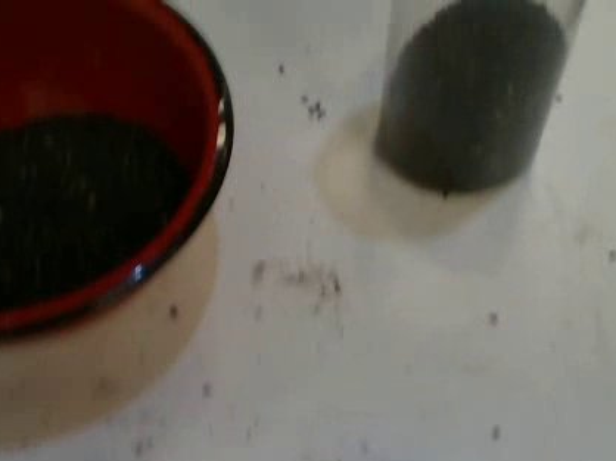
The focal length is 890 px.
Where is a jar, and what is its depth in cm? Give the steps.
Location: (472, 87)
Edge pixels: (385, 83), (551, 102)
Size in pixels = √((551 − 385)² + (102 − 83)²) = 167 px
Physical size ≈ 6.3 cm
Depth = focal length × physical size ÷ size in pixels = 890 × 6.3 ÷ 167 = 33.6 cm
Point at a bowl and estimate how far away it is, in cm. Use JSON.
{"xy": [16, 161], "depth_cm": 36.3}
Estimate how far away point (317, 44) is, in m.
0.40
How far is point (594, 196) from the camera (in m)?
0.35
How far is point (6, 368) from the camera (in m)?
0.33
